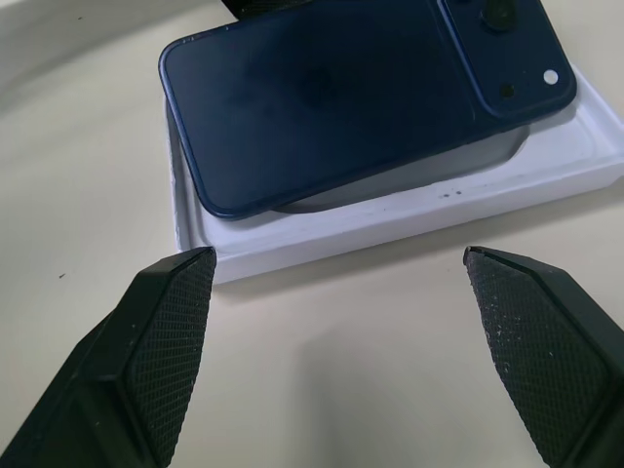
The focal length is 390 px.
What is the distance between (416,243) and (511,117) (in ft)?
0.205

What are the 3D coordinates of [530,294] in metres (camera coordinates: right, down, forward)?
(0.043, 0.012, 0.074)

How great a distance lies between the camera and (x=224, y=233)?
156 millimetres

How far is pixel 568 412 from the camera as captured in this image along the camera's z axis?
0.063 metres

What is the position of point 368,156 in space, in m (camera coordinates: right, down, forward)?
(0.023, -0.030, 0.148)

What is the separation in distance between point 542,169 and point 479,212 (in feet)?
0.112

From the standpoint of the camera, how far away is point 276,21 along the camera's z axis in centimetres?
15.9

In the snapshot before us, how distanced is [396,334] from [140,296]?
9.4cm

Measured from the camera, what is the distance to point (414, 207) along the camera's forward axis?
6.02 inches

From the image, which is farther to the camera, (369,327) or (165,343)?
(369,327)

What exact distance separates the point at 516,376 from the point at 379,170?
90 mm

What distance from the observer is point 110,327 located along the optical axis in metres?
0.063

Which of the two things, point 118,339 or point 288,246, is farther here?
point 288,246

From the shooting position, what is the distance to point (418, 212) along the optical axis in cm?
15.1

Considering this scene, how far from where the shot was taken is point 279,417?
0.416 ft

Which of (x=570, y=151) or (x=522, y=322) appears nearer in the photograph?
(x=522, y=322)

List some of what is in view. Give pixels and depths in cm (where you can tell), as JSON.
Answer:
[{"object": "white box", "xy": [409, 209], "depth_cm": 15.3}, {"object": "phone", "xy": [341, 93]}]

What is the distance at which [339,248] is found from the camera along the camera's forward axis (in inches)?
6.04
